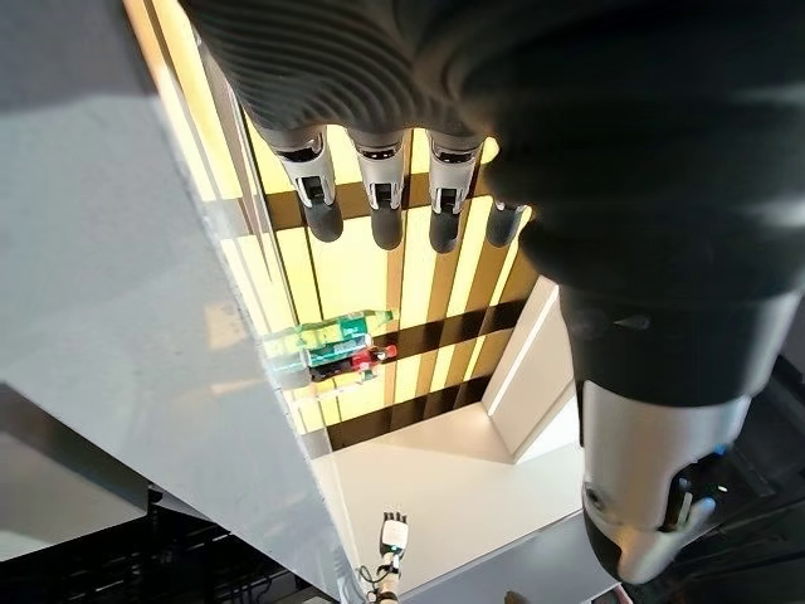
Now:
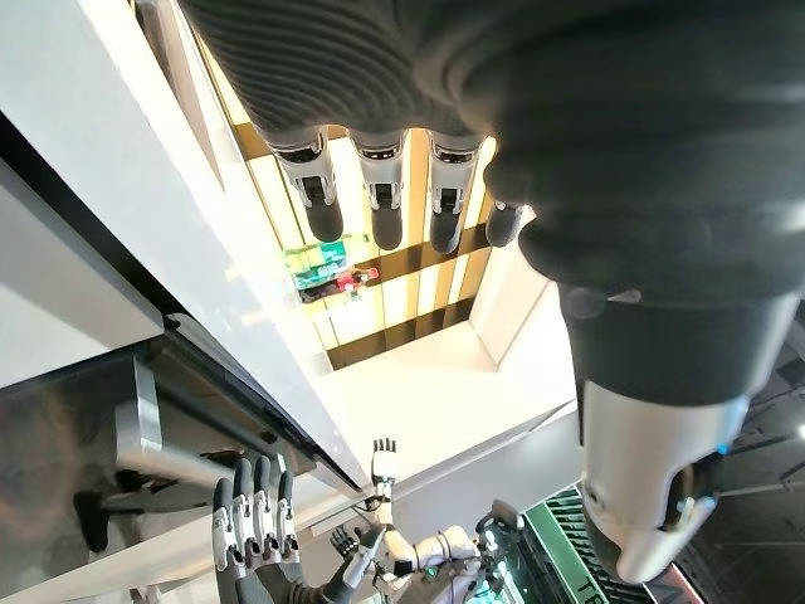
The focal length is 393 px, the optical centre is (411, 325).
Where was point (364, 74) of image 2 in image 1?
on the gripper
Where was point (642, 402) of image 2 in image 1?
on the gripper
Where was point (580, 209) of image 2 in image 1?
on the gripper
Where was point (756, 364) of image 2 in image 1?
on the gripper
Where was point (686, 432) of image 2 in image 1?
on the gripper
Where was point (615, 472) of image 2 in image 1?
on the gripper
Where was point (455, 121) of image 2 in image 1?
on the gripper
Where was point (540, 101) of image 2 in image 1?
on the gripper
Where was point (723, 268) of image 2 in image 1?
on the gripper
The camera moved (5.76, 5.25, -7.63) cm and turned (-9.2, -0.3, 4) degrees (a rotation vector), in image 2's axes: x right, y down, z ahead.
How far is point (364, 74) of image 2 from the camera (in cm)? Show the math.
In image 1: it moves with the camera, so can't triangulate
Estimated depth ≈ 7.6 cm
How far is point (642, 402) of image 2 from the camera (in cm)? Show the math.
In image 1: it moves with the camera, so can't triangulate
Estimated depth ≈ 8.5 cm
